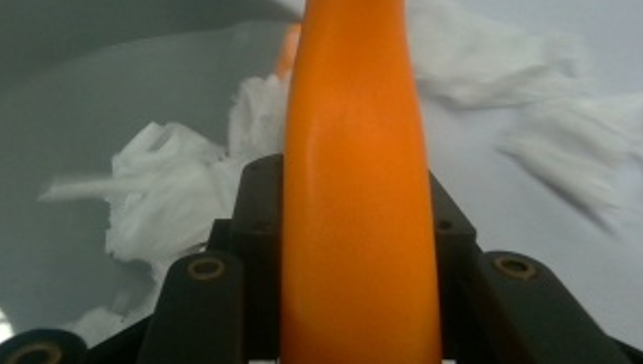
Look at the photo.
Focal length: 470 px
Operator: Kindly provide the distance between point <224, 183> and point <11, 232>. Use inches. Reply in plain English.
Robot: A string stretched from point <224, 183> to point <11, 232> would measure 3.1 in.
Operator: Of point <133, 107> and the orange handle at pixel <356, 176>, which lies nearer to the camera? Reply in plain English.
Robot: Measured from the camera, the closer of point <133, 107> and the orange handle at pixel <356, 176> is the orange handle at pixel <356, 176>.
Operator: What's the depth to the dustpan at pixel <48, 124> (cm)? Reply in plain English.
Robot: From where the picture was taken, the dustpan at pixel <48, 124> is about 17.0 cm away.
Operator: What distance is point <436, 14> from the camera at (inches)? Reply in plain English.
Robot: The range from the camera to point <436, 14> is 6.8 in.
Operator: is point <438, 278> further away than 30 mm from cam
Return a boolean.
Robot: true
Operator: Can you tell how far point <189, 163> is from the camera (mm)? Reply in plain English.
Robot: In this image, the depth of point <189, 163> is roughly 160 mm.
